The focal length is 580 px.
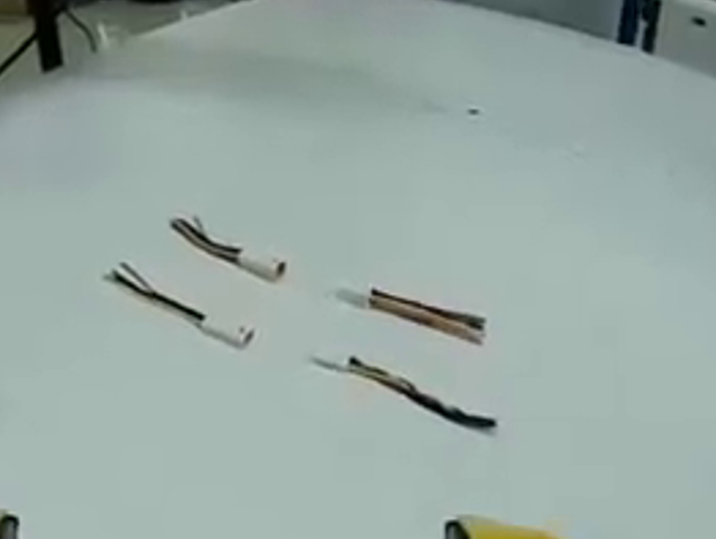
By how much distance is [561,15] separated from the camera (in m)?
1.054

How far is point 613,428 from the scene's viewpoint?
0.864 feet

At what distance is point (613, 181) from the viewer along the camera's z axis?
0.478 metres

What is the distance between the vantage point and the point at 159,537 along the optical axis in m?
0.197

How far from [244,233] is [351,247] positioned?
2.69 inches

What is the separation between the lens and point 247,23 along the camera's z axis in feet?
2.709

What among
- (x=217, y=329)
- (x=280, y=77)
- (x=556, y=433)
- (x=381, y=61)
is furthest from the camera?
(x=381, y=61)

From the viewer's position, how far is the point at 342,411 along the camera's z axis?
0.259 m

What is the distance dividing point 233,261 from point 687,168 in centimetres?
47.7

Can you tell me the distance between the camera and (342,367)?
0.922 ft

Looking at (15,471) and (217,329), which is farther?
(217,329)

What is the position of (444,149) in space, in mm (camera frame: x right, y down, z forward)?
(77, -102, 490)

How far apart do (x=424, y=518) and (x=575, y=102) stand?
22.11 inches

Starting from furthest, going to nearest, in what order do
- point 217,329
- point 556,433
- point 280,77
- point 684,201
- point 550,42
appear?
point 550,42 > point 280,77 > point 684,201 > point 217,329 > point 556,433

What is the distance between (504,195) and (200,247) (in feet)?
0.761

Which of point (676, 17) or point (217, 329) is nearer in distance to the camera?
point (217, 329)

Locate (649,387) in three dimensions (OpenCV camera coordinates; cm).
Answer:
(16.4, 6.2, 28.7)

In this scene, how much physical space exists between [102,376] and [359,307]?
0.141 meters

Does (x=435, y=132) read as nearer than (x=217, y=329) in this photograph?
No

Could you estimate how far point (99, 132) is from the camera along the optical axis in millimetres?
477

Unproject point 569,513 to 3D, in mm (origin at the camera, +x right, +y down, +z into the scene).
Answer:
(97, 102, 224)

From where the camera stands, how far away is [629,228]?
1.366 ft

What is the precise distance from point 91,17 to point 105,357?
4857 millimetres
